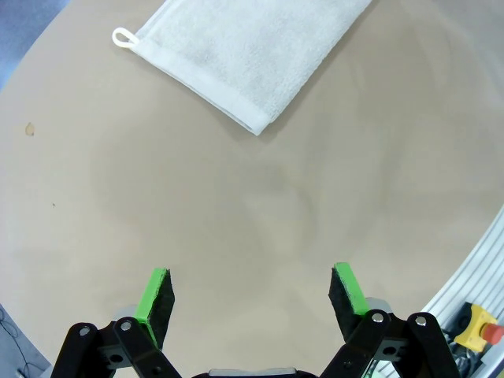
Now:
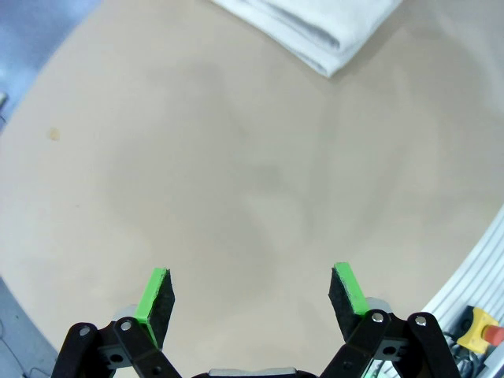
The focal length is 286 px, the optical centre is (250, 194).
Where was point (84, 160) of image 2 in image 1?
[60, 156]
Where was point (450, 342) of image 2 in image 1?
[447, 341]
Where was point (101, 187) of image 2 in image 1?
[78, 185]
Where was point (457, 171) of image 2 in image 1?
[460, 165]
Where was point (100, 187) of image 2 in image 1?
[76, 185]
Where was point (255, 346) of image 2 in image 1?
[244, 351]
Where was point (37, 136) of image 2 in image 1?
[13, 132]
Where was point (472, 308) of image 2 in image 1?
[470, 305]
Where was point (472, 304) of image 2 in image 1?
[470, 300]
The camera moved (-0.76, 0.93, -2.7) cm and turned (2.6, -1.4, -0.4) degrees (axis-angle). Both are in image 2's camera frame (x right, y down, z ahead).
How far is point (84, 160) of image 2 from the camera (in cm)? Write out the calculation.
In image 1: (60, 156)
Lens distortion: too large to triangulate
Depth: about 31.1 cm
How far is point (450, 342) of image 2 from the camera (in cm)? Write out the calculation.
In image 1: (447, 341)
Lens distortion: too large to triangulate
Depth: about 43.0 cm
